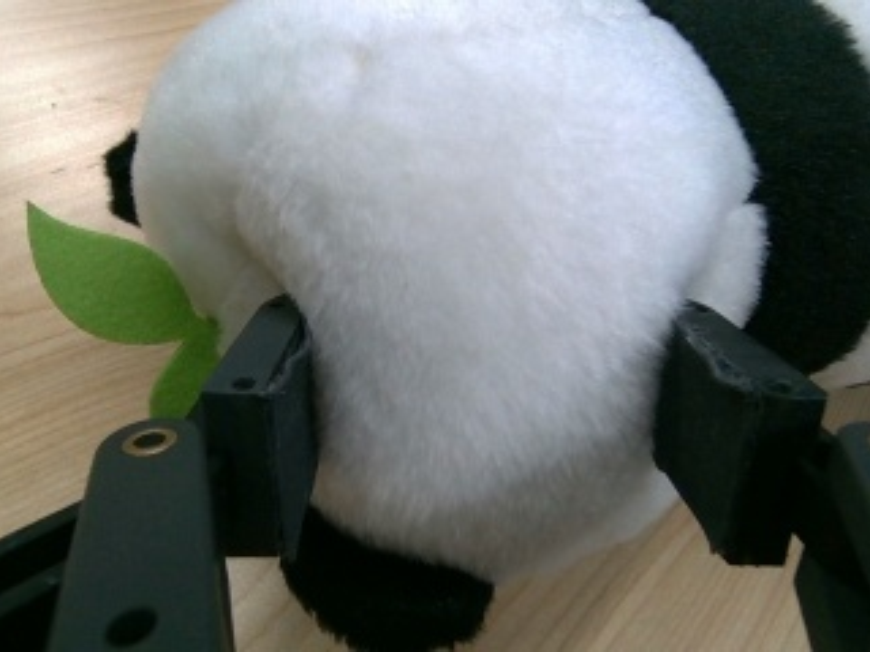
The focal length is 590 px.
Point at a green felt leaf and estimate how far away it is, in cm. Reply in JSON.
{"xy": [110, 283], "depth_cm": 17.0}
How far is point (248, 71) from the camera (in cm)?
9.5
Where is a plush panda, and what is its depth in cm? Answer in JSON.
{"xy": [504, 172], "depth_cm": 9.5}
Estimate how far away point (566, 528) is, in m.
0.090
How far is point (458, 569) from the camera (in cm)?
9.1
